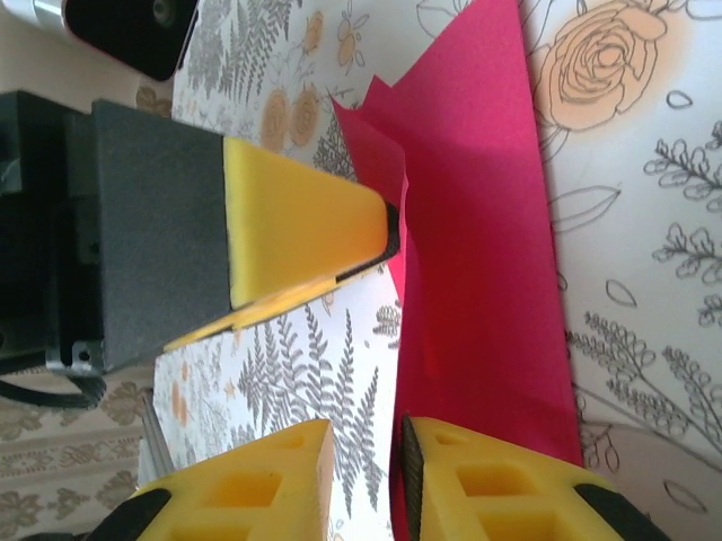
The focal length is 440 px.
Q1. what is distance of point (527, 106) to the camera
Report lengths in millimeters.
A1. 104 mm

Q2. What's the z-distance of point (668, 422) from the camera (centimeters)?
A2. 7.9 cm

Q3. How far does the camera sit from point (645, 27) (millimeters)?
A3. 84 mm

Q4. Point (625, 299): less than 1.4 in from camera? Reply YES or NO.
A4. NO

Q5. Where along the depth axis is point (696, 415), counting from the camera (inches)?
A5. 3.0 in

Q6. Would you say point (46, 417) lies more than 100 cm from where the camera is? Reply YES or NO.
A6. NO

